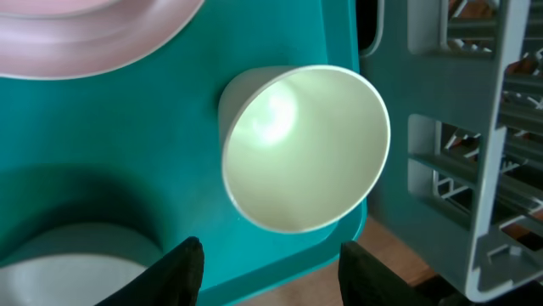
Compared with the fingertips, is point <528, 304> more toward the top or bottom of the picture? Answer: bottom
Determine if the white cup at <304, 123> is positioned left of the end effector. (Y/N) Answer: N
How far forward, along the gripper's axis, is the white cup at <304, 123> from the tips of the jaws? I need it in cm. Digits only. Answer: 9.7
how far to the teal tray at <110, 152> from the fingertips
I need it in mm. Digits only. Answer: 132
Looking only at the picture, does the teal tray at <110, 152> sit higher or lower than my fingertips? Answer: higher
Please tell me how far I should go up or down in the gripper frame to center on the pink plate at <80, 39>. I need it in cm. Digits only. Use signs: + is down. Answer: -6.3
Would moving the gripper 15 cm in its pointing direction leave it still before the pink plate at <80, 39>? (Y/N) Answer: N
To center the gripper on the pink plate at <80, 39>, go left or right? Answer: left
